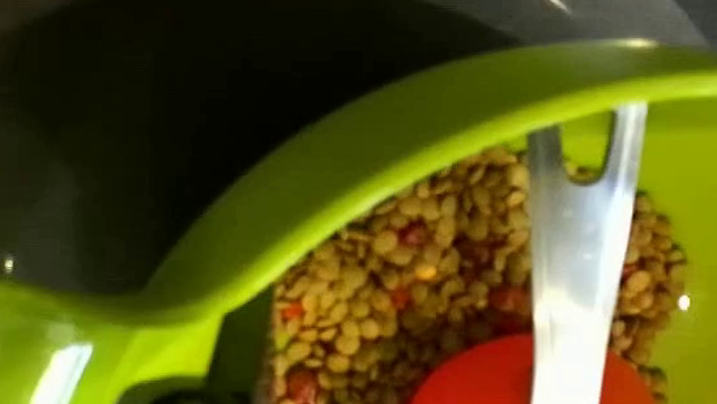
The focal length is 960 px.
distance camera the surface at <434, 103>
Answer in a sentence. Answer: That's 147 mm.
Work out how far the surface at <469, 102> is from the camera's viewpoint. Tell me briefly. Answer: Maybe 142 mm.
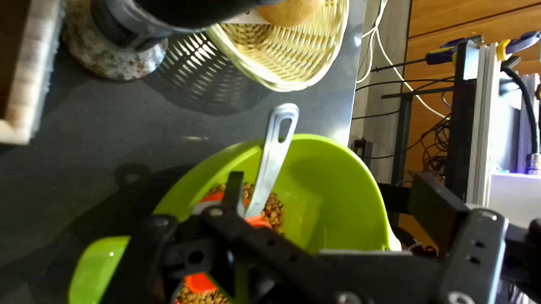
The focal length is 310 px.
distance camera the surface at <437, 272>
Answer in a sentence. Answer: That's 80 mm.
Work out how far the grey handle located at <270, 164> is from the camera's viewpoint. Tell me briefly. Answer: Maybe 167 mm.
